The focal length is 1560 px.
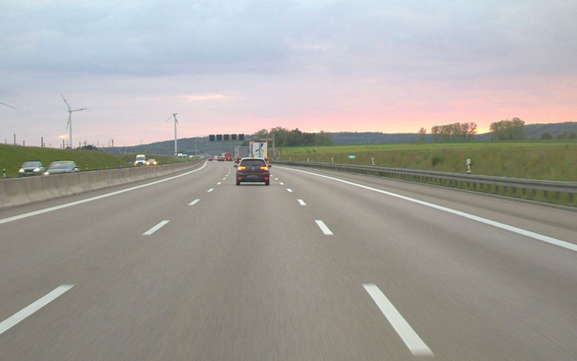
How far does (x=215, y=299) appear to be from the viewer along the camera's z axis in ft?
55.2

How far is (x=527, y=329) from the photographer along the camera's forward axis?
14.0 meters

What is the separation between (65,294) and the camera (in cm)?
1715

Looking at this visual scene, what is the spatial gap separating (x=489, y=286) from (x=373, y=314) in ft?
12.5

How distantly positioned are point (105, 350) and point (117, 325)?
6.15 feet

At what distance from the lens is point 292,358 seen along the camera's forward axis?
11972mm

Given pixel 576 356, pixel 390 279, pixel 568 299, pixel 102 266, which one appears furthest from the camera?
pixel 102 266

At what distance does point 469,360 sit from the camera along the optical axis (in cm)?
1177

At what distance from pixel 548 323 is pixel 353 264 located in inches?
313

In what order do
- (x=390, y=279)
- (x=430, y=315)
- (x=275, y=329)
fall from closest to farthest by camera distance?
(x=275, y=329) → (x=430, y=315) → (x=390, y=279)

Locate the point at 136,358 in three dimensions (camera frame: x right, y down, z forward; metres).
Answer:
(-1.17, 1.35, 11.95)

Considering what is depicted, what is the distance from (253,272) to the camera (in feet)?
68.1

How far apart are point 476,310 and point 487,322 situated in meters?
1.08

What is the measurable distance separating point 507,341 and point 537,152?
191ft

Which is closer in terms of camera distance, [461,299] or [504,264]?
[461,299]

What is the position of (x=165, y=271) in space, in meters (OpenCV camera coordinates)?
(-1.63, 1.21, 20.72)

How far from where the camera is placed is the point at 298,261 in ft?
74.9

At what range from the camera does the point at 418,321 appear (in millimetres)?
14575

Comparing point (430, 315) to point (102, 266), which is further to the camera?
point (102, 266)

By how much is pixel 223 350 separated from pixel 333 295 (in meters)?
4.98

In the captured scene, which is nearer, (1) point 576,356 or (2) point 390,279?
(1) point 576,356

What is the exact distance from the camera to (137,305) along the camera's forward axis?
52.4ft

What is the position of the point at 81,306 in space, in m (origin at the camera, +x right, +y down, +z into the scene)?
(-2.12, 1.28, 15.92)
